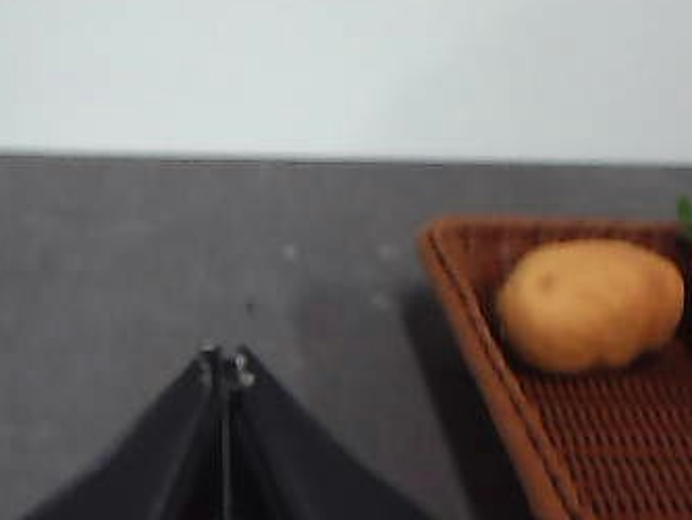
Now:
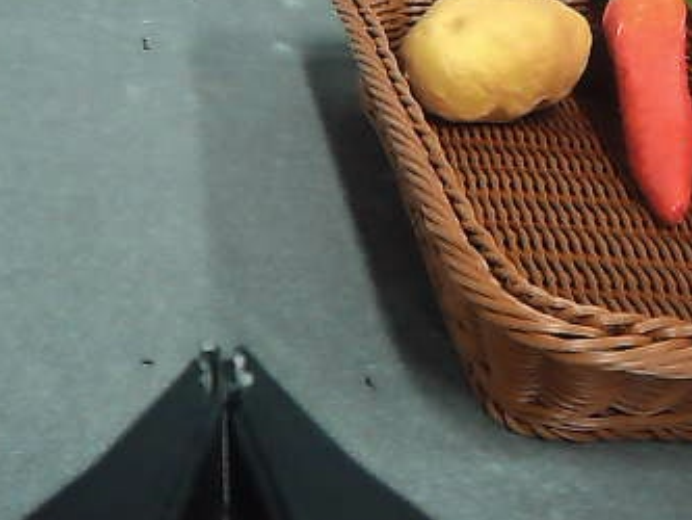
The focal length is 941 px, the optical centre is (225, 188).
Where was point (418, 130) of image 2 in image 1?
[512, 400]
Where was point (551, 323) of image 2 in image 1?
out of view
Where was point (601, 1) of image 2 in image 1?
[689, 246]
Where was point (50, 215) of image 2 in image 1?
hidden
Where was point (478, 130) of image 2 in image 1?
[583, 381]
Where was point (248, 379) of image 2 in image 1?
on the gripper
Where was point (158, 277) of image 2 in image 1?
out of view
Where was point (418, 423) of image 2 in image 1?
out of view
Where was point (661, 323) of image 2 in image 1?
out of view
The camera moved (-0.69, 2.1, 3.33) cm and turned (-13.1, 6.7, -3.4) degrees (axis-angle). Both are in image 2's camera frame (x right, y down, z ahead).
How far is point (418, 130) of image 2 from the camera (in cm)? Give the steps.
Match in image 1: (512, 400)
Lens distortion: small
Without the rotation = (512, 400) rotated by (13.1, -6.7, 3.4) degrees = (383, 191)
Disparity in y = 191 - 130 = 61 px
Pixels from centre = 191 - 188 = 3 px
Depth = (focal length * move down - pixels from centre * move ahead) / disparity = (941 * 2.1 - 3 * 3.33) / 61 = (1976.1 - 9.99) / 61 = 1966.11 / 61 = 32.2 cm
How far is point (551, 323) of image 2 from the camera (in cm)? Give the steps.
Match in image 1: out of view, so can't triangulate
Depth ~ 24.7 cm
